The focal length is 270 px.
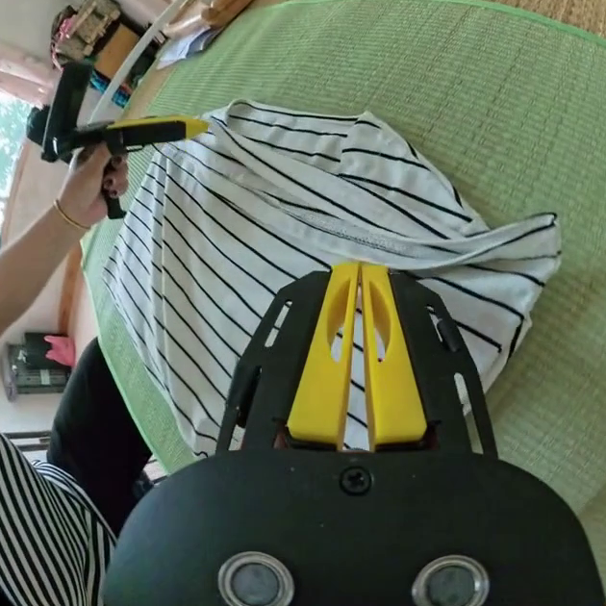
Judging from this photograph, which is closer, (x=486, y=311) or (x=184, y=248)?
(x=486, y=311)

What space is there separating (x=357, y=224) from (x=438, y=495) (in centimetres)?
21.2

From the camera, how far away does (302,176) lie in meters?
0.260

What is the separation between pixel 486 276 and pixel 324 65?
335 millimetres

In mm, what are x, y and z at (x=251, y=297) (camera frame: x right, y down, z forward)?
(-53, -5, 279)

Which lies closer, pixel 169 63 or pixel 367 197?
pixel 367 197

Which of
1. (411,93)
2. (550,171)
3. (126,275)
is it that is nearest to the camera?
(550,171)

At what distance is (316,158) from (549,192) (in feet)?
0.741

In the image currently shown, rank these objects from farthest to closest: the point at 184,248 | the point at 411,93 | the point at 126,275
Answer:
the point at 126,275
the point at 184,248
the point at 411,93

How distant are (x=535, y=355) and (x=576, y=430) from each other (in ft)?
0.252

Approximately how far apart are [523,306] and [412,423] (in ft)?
0.505

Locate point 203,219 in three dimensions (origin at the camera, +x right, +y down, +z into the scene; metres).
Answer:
(-0.134, -0.104, 0.337)

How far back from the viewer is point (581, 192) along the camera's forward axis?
12.6 centimetres

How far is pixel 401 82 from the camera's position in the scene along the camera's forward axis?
21.5 cm

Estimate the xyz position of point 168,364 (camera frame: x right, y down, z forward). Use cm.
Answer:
(-18.5, 8.5, 35.2)

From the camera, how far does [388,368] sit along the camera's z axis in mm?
74

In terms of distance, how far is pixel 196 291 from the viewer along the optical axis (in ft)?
1.097

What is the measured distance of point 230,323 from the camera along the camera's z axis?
29.4 cm

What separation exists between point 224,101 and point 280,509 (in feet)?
1.747

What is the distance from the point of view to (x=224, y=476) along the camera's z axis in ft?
0.171

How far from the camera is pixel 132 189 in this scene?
532 millimetres

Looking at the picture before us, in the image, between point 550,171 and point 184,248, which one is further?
point 184,248

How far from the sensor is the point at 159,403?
0.381 metres
